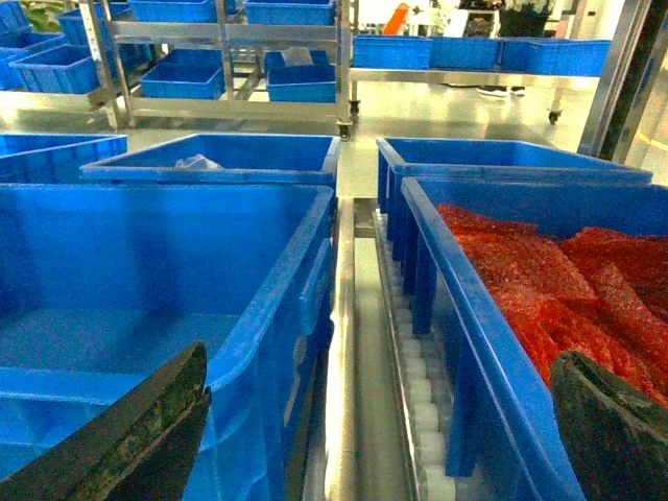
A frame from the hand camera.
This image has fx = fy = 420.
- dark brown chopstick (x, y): No dark brown chopstick visible.
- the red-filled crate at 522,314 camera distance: 14 inches.
